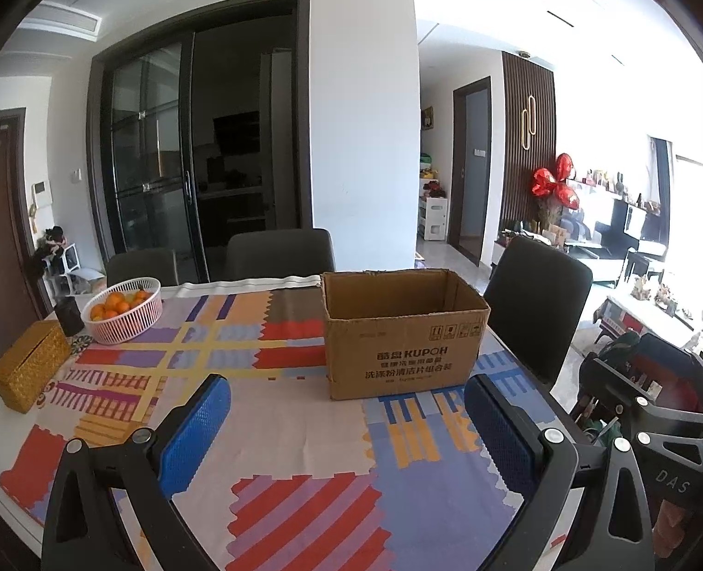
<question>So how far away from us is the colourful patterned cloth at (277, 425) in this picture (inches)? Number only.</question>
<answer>14.4</answer>
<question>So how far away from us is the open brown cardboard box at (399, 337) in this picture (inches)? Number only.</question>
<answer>14.4</answer>
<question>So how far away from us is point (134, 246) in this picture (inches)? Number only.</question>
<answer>62.8</answer>
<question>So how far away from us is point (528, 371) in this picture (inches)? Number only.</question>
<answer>17.5</answer>
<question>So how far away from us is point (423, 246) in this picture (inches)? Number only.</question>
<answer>142.3</answer>
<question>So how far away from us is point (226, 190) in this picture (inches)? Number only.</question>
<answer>104.2</answer>
